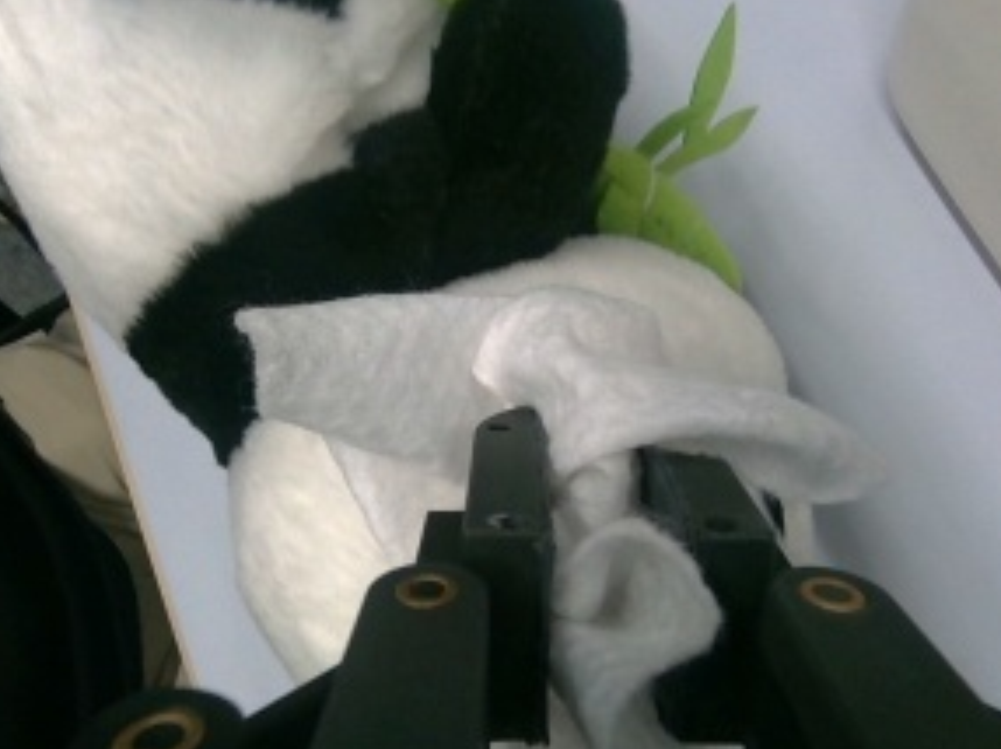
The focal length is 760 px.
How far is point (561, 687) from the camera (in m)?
0.079
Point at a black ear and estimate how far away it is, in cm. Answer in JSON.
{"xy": [530, 64], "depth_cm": 13.6}
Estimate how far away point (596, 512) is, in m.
0.092
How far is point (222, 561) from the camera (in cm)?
25.8
